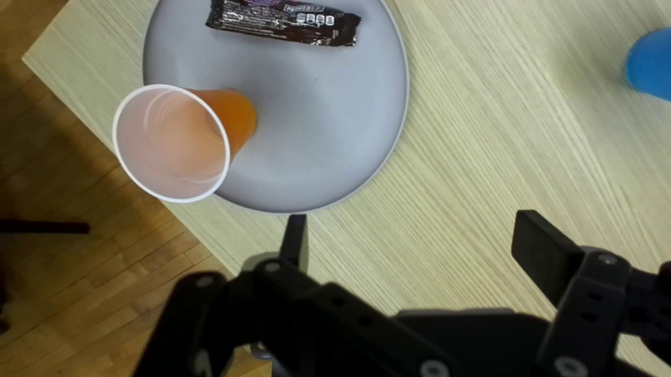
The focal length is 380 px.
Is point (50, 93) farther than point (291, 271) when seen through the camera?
Yes

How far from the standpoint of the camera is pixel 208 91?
32.1 centimetres

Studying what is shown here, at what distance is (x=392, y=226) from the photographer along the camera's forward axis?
1.383 feet

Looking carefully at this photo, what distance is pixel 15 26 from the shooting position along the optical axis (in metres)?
1.245

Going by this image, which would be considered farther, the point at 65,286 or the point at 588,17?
the point at 65,286

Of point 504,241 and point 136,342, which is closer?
point 504,241

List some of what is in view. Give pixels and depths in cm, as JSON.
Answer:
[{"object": "orange plastic cup", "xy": [184, 142], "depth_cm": 35.2}, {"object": "round gray plate", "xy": [325, 131], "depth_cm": 39.7}, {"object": "blue plastic cup", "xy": [651, 64], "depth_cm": 31.5}]

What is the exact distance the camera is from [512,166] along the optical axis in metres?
0.391

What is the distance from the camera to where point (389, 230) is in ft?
1.390

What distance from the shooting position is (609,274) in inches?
4.37

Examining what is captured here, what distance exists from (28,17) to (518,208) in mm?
1549

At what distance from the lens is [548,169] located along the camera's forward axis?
15.27 inches

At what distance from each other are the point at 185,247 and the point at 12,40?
0.885 m

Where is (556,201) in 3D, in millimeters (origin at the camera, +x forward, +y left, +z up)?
(396, -225, -13)

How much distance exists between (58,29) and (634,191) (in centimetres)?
60.5

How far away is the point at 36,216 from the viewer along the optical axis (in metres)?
1.480

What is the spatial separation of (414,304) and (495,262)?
102mm

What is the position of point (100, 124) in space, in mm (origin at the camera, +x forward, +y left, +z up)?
(423, 262, 70)
